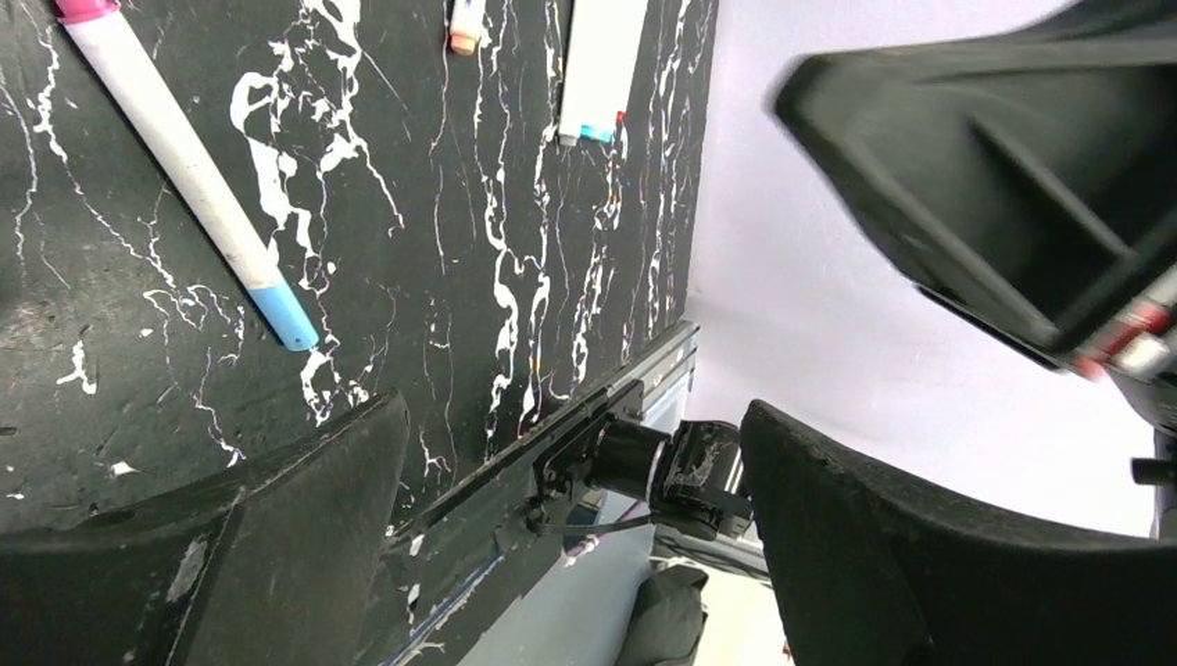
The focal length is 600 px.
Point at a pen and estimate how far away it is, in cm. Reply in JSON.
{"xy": [100, 31], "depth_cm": 15.3}
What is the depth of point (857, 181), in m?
0.122
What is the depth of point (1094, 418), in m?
0.599
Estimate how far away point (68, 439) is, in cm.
16.8
